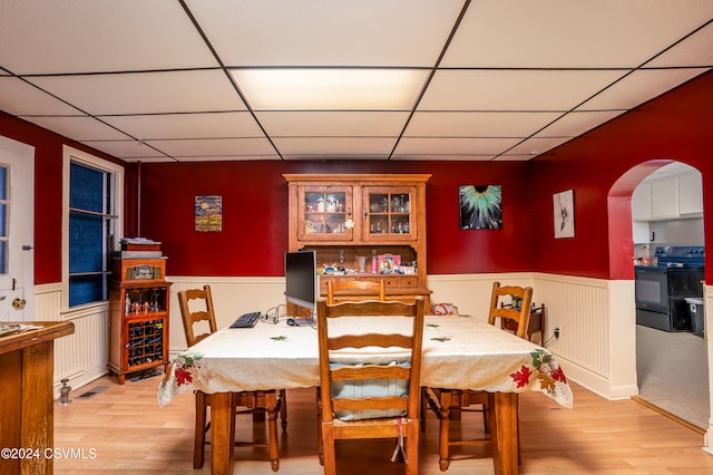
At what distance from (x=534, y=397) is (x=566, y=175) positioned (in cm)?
210

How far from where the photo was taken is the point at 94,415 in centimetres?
281

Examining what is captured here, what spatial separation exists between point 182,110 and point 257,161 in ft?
5.18

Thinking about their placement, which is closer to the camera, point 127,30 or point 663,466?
point 127,30

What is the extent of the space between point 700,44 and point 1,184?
4419mm

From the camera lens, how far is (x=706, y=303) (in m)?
2.33

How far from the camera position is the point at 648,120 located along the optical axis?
2.69 meters

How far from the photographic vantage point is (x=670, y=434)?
2.47 metres

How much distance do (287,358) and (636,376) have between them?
10.3 ft

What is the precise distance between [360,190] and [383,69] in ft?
6.15

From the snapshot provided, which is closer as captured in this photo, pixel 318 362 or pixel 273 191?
pixel 318 362

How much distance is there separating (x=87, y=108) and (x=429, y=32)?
2.38 metres

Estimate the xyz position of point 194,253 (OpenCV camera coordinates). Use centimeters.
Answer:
(-182, 18, 426)

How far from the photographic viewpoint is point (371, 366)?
1.63 meters

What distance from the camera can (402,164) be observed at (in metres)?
4.32

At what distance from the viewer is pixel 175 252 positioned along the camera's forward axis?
14.0 ft

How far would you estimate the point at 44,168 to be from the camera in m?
3.10

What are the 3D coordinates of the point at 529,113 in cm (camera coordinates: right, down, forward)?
(128, -92, 280)

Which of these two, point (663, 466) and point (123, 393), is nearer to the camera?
point (663, 466)

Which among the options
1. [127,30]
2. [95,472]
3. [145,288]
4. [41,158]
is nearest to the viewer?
[127,30]

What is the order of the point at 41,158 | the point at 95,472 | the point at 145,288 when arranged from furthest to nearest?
the point at 145,288
the point at 41,158
the point at 95,472

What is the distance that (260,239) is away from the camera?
4258 mm

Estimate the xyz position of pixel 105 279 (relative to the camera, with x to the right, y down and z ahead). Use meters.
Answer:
(-2.61, 0.43, 3.95)
